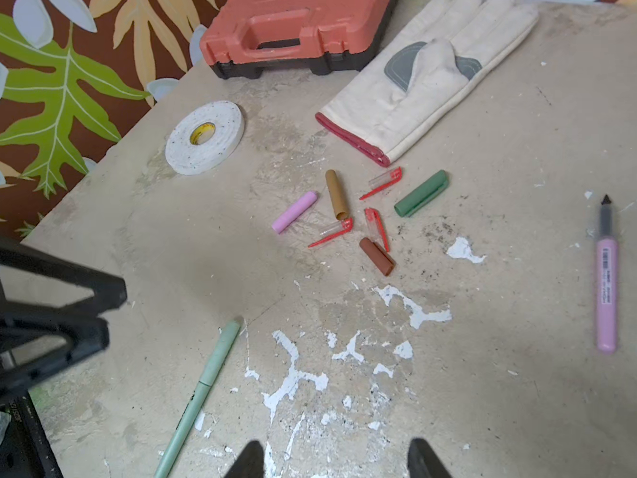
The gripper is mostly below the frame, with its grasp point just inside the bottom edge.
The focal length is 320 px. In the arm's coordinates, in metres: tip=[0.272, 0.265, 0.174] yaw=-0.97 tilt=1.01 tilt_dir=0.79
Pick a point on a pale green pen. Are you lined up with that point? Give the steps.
Pale green pen: pixel (229, 331)
Spot straight below the gripper: (396, 468)
Offset right in the image: about -0.145 m
Offset up in the image: about 0.104 m
Image right, in the arm's axes = (cos(yaw), sin(yaw)) = (cos(-0.97), sin(-0.97)) = (0.565, -0.825)
Image up, in the arm's axes = (-sin(yaw), cos(yaw)) = (0.825, 0.565)
Move = offset right * image right + offset up * image up = -0.145 * (0.565, -0.825) + 0.104 * (0.825, 0.565) = (0.004, 0.178) m
Goal = tip + move = (0.272, 0.265) + (0.004, 0.178) = (0.276, 0.443) m
Distance to move = sqrt(0.004^2 + 0.178^2) = 0.178 m
Lined up (within 0.02 m)? 0.178 >= 0.02, so no
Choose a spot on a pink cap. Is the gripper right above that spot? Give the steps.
Pink cap: pixel (309, 198)
Spot straight below the gripper: (396, 468)
Offset right in the image: about -0.069 m
Offset up in the image: about 0.236 m
Image right, in the arm's axes = (cos(yaw), sin(yaw)) = (cos(-0.97), sin(-0.97)) = (0.565, -0.825)
Image up, in the arm's axes = (-sin(yaw), cos(yaw)) = (0.825, 0.565)
Move = offset right * image right + offset up * image up = -0.069 * (0.565, -0.825) + 0.236 * (0.825, 0.565) = (0.156, 0.190) m
Goal = tip + move = (0.272, 0.265) + (0.156, 0.190) = (0.428, 0.455) m
Distance to move = sqrt(0.156^2 + 0.190^2) = 0.246 m
Lined up (within 0.02 m)? 0.246 >= 0.02, so no
